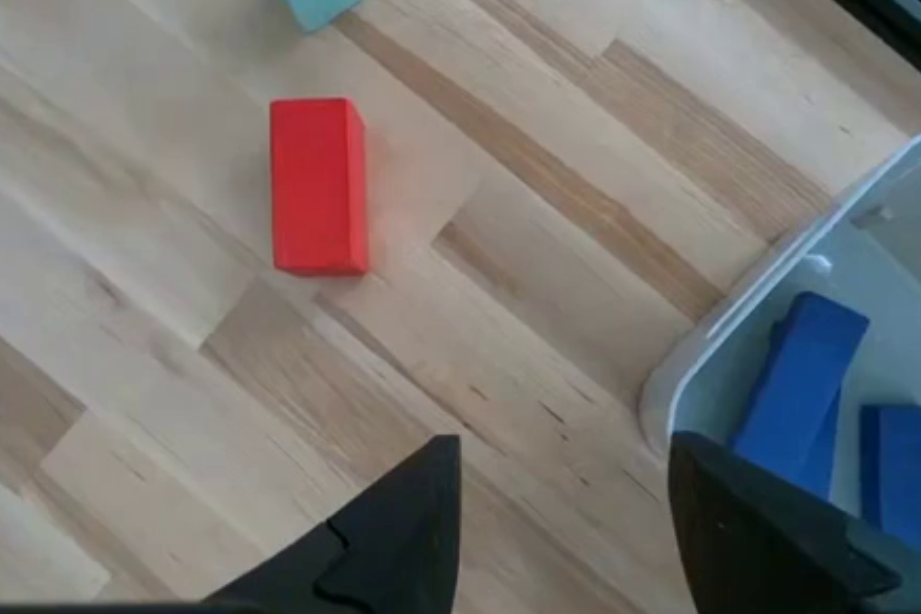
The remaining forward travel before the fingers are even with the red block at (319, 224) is 5.8 inches.
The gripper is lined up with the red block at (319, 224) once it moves 3.1 inches left and 0.4 inches up.
